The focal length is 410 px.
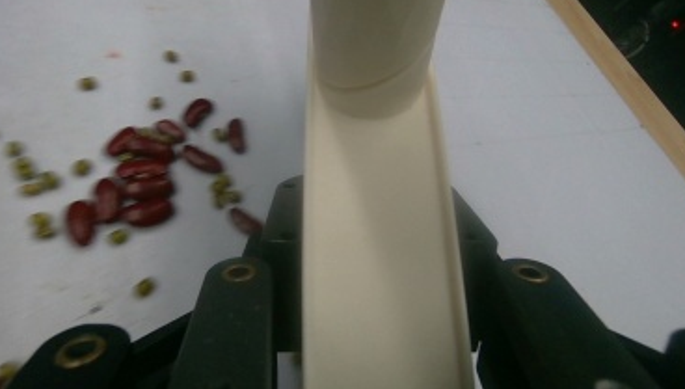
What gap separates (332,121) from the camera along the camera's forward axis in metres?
0.09

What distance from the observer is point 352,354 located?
0.07 metres

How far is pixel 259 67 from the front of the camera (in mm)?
182

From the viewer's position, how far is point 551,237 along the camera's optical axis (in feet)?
0.64

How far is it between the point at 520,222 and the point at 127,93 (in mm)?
177

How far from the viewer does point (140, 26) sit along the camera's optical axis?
0.17 metres

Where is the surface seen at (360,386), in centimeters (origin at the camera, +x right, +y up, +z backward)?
(0.3, -3.1, -6.5)

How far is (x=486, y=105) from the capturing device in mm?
229

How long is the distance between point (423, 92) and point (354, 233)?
0.133ft

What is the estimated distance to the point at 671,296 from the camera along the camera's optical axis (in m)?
0.20

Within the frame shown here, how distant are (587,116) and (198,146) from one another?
0.780 feet

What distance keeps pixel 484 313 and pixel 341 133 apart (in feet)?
0.15

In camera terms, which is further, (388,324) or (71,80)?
(71,80)

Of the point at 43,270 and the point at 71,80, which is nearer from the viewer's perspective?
the point at 43,270

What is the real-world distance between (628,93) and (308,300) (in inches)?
14.48

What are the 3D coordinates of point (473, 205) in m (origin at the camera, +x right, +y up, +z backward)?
(0.060, -0.005, -0.186)

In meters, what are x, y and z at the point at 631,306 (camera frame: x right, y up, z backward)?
(0.133, -0.052, -0.189)

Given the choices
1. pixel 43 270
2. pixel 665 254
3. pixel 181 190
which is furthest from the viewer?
pixel 665 254

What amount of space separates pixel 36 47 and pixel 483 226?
168 mm

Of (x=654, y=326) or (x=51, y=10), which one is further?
(x=654, y=326)

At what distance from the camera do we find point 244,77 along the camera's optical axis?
17.6cm

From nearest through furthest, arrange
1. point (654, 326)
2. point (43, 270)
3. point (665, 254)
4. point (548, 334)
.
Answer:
point (548, 334)
point (43, 270)
point (654, 326)
point (665, 254)

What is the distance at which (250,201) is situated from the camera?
147 mm
